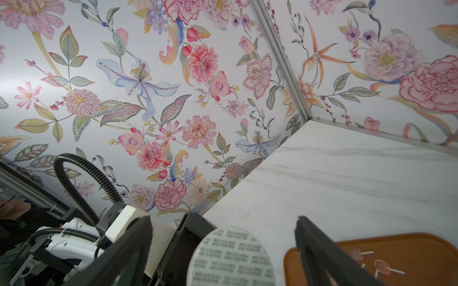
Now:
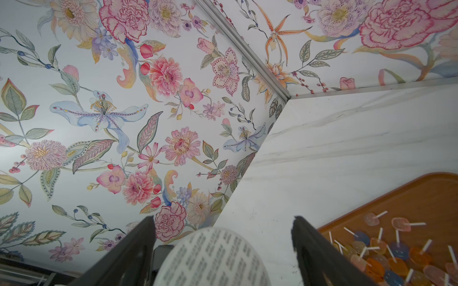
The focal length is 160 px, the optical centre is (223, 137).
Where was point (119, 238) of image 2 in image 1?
[124, 194]
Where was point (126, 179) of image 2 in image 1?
[143, 145]
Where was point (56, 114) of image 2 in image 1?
[100, 69]
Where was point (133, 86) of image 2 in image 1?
[172, 64]
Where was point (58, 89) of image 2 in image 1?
[107, 48]
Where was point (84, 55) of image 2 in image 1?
[137, 23]
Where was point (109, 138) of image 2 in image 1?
[138, 104]
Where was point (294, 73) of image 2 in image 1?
[323, 97]
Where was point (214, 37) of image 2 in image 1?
[257, 40]
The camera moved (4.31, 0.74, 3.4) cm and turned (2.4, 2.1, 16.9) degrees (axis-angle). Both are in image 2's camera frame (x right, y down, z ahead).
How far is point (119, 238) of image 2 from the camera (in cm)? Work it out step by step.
Same point in image 1: (124, 194)
Lens distortion: small, but non-square pixels can throw off triangulation
Estimated depth: about 61.4 cm
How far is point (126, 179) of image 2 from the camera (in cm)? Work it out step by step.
Same point in image 1: (143, 145)
Lens distortion: small
With the camera's turn undone = (143, 145) rotated by (-2.4, -2.1, -16.9) degrees = (142, 176)
Shift in x = 142 - 126 = 16 px
Pixels from centre = 142 - 223 = -81 px
Depth = (focal length * move right - pixels from centre * move ahead) / shift = (160 * 4.31 - (-81) * 3.4) / 16 = (689.6 - (-275.4)) / 16 = 965 / 16 = 60.3 cm
